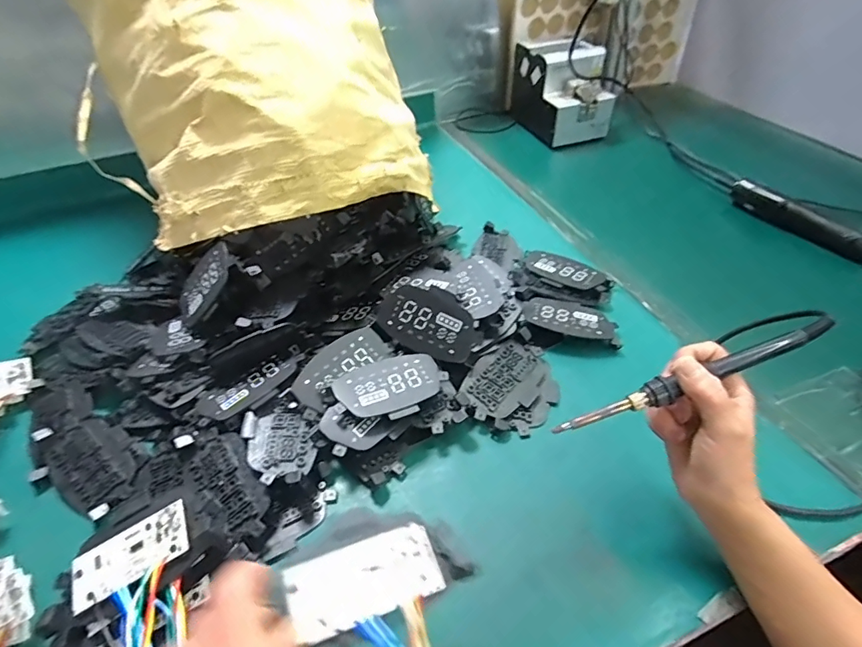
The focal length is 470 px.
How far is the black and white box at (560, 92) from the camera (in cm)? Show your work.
Edges: (563, 39), (563, 147)
Real size across the view: about 21.0 cm
Size in pixels = 147 - 39 = 108 px
Depth = focal length * real size / size in pixels = 470 * 21.0 / 108 = 91.4 cm
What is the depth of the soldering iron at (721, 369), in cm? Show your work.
Edges: (553, 433), (825, 313)
Real size across the view: about 21.3 cm
Size in pixels = sqrt((825 - 553)^2 + (433 - 313)^2) = 297 px
Depth = focal length * real size / size in pixels = 470 * 21.3 / 297 = 33.7 cm
